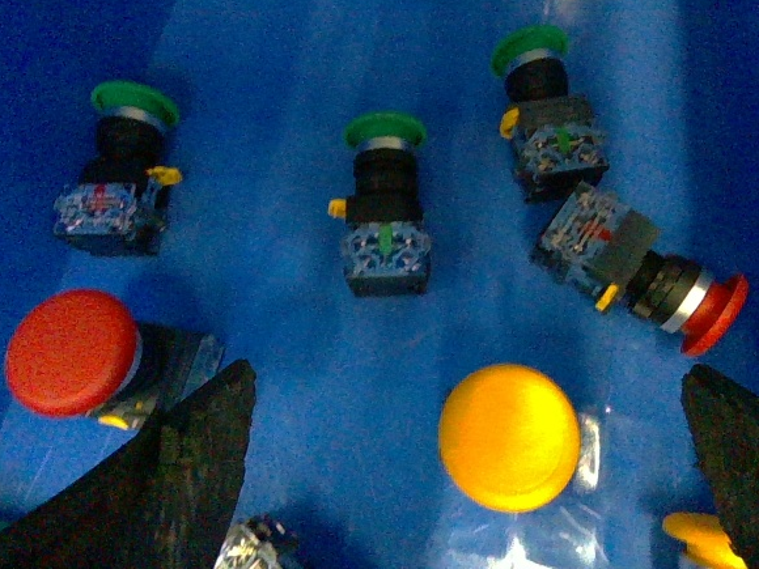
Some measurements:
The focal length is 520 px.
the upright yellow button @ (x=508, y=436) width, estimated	4.1 cm
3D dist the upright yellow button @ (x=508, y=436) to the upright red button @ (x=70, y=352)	13.3 cm
